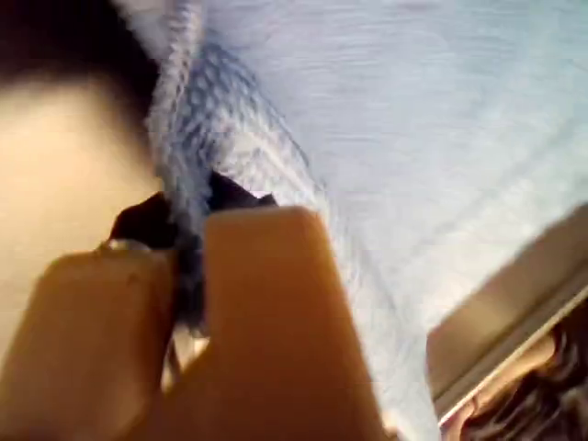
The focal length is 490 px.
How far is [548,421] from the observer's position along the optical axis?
1.014 m
